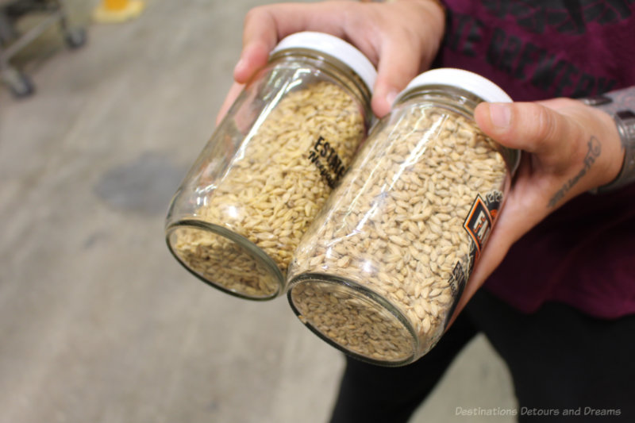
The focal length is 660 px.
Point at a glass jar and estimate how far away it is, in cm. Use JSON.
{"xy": [404, 223], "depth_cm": 35.8}
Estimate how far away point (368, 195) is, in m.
0.370
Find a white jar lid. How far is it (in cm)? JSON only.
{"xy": [459, 82], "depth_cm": 39.2}
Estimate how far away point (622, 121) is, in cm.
41.5
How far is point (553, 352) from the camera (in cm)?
48.1
